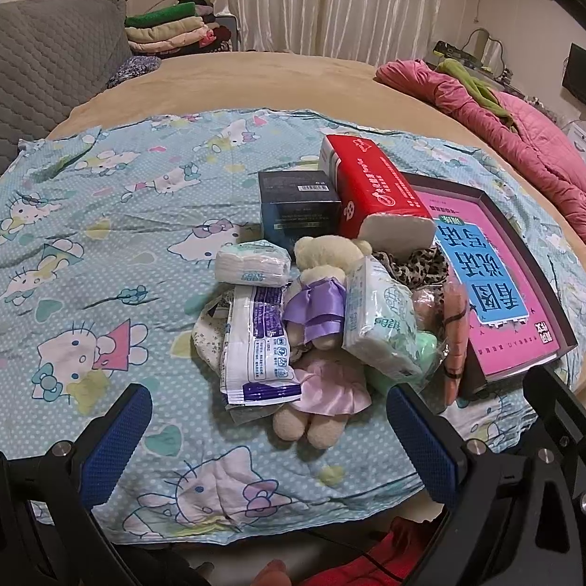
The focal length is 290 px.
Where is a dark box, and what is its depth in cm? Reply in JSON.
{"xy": [298, 206], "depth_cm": 25.1}
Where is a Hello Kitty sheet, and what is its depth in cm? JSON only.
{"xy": [77, 238], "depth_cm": 29.1}
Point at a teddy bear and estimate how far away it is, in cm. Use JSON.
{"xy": [321, 332], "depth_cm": 18.1}
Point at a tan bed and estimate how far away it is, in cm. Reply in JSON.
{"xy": [274, 83], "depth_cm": 69.8}
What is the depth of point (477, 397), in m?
0.208
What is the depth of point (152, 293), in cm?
24.7
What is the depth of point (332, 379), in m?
0.182
